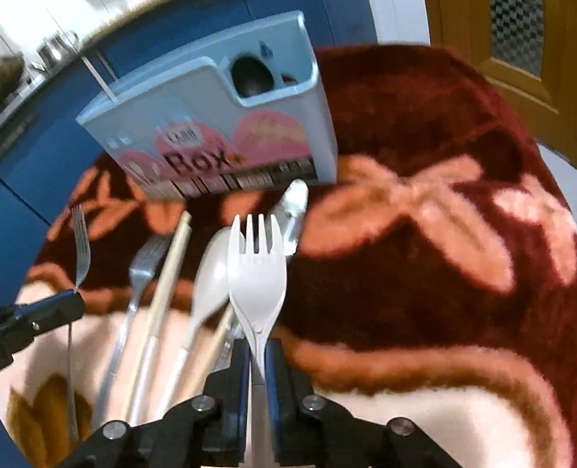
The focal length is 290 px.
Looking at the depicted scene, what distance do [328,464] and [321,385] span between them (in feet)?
0.258

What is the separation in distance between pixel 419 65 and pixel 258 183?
269 mm

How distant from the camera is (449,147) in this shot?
0.688 feet

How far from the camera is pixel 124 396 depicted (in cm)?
14.1

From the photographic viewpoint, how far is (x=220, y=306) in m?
0.158

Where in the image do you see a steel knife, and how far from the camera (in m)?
[295, 212], 0.183 m

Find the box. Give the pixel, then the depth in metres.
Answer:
(216, 104), 0.163 metres

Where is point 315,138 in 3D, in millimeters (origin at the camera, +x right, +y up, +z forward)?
(19, 64, 187)

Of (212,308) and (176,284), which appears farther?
(176,284)

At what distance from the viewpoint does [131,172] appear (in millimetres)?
227

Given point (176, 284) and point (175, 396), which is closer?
point (175, 396)

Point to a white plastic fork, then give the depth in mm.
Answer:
[257,273], 123 mm

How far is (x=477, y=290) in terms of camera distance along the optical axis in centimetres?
13.0

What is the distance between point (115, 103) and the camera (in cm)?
16.2

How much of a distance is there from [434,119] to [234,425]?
0.267m

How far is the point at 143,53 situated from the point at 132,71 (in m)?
0.059

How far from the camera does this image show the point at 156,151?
0.200 metres

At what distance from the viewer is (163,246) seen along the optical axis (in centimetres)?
20.8

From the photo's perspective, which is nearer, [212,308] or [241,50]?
[212,308]

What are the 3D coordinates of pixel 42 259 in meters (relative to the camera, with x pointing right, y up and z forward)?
(-0.316, -0.021, 0.273)
